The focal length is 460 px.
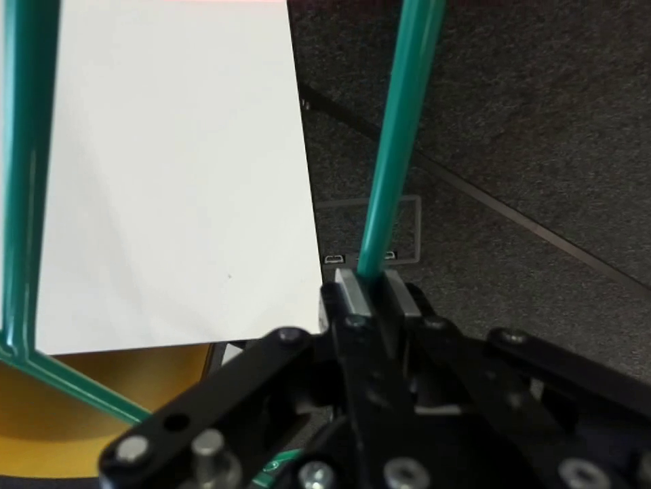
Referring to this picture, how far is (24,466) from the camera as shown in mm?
662

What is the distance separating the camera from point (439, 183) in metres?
1.28

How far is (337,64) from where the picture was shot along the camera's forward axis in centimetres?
113.4

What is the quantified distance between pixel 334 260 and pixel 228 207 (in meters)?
0.91

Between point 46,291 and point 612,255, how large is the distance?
143.7 centimetres

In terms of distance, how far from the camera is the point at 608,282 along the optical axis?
1447 millimetres

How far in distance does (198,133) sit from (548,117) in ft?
3.40

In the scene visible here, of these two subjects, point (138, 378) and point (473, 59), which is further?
point (473, 59)

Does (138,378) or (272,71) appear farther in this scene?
(138,378)

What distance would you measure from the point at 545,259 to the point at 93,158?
1.29m

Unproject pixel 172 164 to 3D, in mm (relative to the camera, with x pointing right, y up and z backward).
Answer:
(-157, 83, -462)

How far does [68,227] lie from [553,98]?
114.0 centimetres

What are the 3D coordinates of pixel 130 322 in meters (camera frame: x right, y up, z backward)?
(-0.243, -0.098, -0.557)

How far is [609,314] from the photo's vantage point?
1.50 metres

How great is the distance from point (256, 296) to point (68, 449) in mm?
431

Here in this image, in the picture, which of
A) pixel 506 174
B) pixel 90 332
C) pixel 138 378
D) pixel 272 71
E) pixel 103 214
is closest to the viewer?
pixel 272 71

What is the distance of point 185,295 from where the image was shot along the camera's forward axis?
53.8 centimetres

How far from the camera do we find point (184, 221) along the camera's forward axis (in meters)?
0.49

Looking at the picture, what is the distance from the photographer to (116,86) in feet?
1.40

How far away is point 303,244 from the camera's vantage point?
50.7cm

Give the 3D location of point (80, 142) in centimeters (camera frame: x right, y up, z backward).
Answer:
(-24.9, 10.4, -44.9)

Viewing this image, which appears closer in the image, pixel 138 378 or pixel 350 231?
pixel 138 378

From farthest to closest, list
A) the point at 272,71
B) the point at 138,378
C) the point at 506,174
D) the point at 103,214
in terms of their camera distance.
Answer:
1. the point at 506,174
2. the point at 138,378
3. the point at 103,214
4. the point at 272,71
